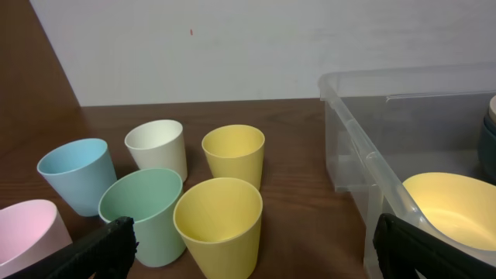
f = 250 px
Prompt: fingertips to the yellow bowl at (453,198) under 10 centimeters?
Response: No

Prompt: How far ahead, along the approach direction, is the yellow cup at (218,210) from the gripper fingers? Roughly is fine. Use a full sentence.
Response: The gripper's remaining advance to be level with the yellow cup at (218,210) is 13 centimeters.

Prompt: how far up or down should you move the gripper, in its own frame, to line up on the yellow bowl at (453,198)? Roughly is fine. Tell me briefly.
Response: Go 10 centimeters down.

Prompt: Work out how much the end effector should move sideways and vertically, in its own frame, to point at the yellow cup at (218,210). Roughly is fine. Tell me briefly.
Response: You'd move 3 centimeters to the left and 10 centimeters down.

